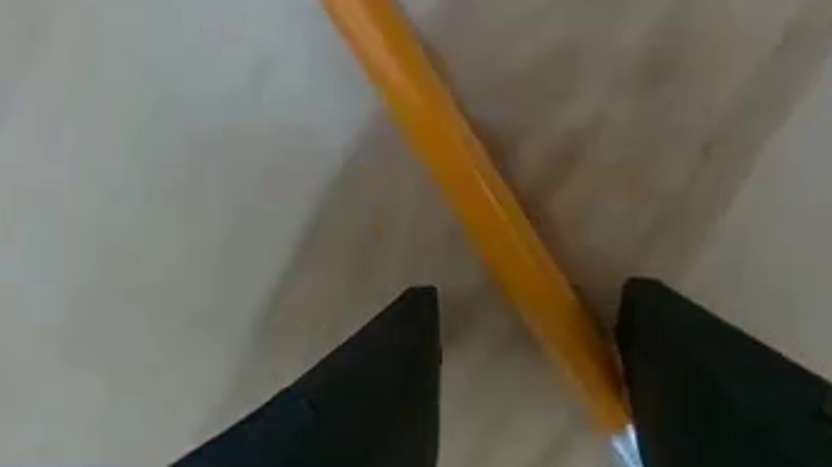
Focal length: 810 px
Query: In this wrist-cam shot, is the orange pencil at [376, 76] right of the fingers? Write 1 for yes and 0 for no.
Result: 0
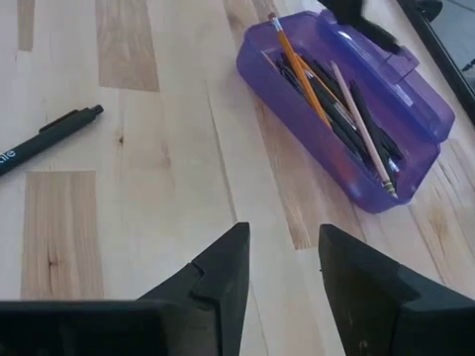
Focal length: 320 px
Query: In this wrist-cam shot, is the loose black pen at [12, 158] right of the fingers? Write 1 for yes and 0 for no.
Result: 0
